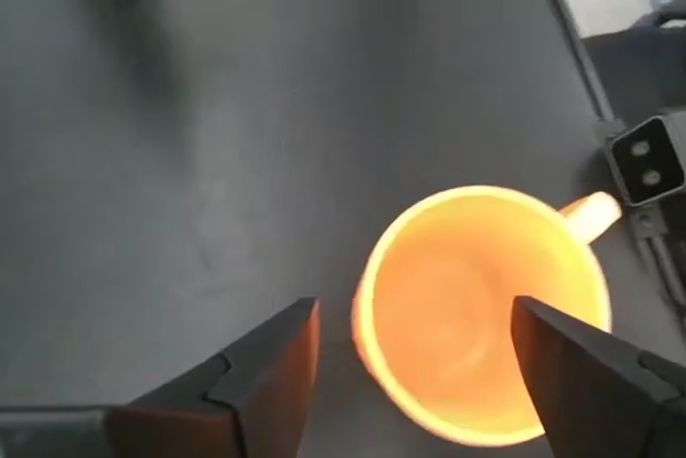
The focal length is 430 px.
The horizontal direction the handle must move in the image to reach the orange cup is left.
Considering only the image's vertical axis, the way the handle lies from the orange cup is up.
